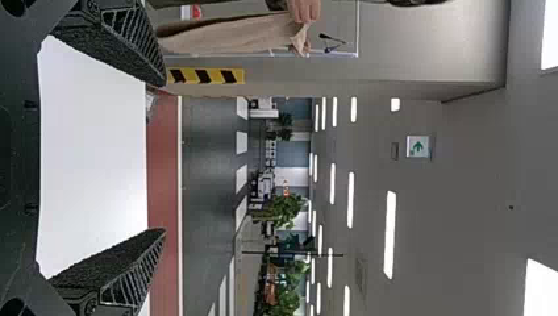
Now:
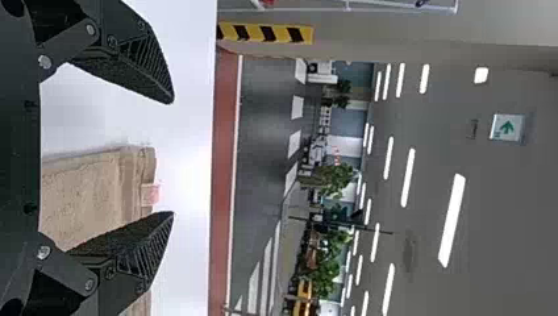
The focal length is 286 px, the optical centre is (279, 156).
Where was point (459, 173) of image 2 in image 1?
[391, 190]
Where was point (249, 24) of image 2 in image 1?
[185, 68]
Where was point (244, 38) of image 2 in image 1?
[181, 81]
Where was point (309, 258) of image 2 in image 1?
[268, 294]
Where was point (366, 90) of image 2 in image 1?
[307, 122]
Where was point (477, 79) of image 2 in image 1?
[393, 108]
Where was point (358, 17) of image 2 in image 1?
[282, 61]
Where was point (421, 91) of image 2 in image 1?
[352, 120]
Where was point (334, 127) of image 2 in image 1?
[281, 158]
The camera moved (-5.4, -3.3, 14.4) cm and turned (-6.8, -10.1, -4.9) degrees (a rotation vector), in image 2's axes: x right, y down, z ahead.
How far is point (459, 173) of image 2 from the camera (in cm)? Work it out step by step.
Match in image 1: (391, 190)
Lens distortion: small
Without the rotation = (391, 190) rotated by (6.8, 10.1, 4.9) degrees = (450, 170)
Shift in x = 450 - 459 = -9 px, too small to triangulate
Depth by eye ~ 372.7 cm
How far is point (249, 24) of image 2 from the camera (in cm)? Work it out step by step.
Match in image 1: (185, 68)
Lens distortion: small
Without the rotation = (185, 68) rotated by (6.8, 10.1, 4.9) degrees = (245, 28)
Shift in x = 245 - 249 = -4 px, too small to triangulate
Depth by eye ~ 191.1 cm
